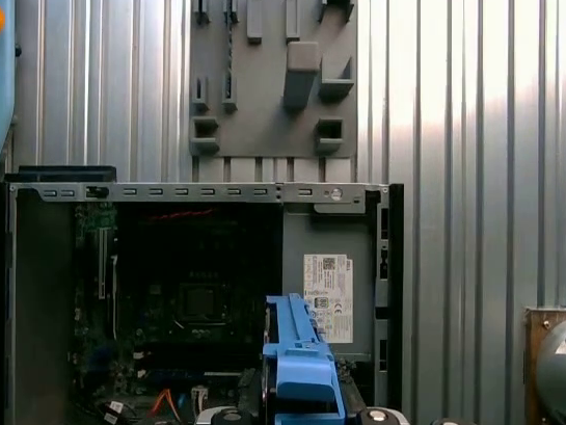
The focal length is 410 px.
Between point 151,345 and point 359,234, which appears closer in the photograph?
point 359,234

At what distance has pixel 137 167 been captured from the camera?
1.678 ft

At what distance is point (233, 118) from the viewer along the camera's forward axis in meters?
0.510

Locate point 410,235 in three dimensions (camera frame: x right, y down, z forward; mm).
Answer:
(159, 29, 517)

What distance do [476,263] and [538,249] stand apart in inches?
3.19

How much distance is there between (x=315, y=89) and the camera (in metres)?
0.515

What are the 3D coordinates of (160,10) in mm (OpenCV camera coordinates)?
(-155, -255, 519)

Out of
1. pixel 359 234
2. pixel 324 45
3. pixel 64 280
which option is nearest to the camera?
pixel 359 234

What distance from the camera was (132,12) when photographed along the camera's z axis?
51.8cm

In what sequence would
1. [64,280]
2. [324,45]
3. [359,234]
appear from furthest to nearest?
[324,45] > [64,280] > [359,234]

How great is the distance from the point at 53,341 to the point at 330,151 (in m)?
0.388

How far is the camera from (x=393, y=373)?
0.347 m

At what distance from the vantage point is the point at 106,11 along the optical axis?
0.518 m

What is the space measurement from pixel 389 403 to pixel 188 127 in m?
0.378

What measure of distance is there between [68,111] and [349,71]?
35.2cm

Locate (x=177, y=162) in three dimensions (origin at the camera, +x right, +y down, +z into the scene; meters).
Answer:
(-0.133, -0.062, 0.512)

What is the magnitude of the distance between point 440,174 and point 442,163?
0.013 metres

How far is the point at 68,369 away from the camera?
0.471m

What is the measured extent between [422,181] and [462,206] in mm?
60

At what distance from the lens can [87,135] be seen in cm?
51.1

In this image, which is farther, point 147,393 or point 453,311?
point 453,311

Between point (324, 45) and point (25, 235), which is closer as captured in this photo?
point (25, 235)

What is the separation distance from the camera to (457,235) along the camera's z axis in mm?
519
